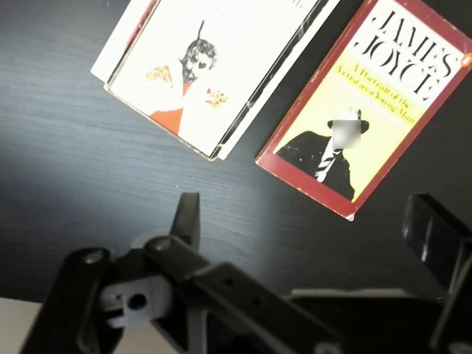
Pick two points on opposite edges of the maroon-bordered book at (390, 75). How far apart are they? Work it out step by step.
Physical size ≈ 18.5 cm
Opposite edges: (308, 195), (435, 11)
Size in pixels = √((435 - 308)² + (195 - 11)²) = 224 px
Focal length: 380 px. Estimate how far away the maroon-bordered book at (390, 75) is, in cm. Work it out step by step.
Depth = focal length · physical size / size in pixels = 380 · 18.5 / 224 = 31.4 cm
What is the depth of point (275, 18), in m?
0.31
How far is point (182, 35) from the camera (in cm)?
31.9
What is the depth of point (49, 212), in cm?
36.8
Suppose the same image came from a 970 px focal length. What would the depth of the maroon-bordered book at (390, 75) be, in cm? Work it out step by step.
Depth = focal length · physical size / size in pixels = 970 · 18.5 / 224 = 80.1 cm
